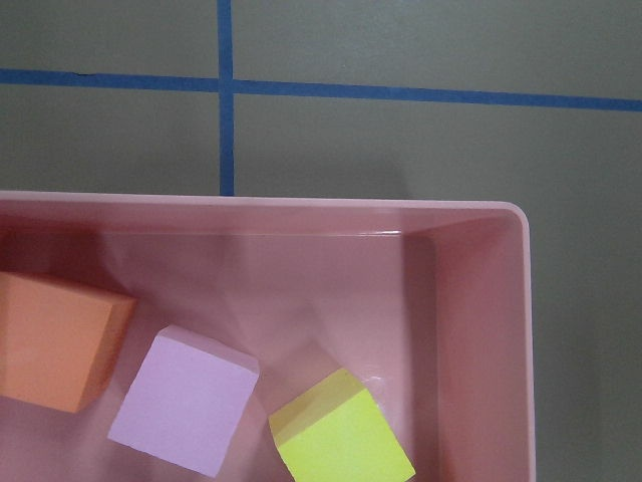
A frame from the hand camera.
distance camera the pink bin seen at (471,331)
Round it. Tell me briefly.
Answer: Somewhere near 30 cm.
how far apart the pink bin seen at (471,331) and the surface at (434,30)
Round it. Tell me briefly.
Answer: About 23 cm apart.
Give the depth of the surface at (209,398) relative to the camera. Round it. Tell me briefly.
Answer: Somewhere near 26 cm.
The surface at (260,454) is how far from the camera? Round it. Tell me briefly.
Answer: It's 32 cm away.
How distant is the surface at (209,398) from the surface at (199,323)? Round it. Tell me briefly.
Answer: Best guess: 6 cm.
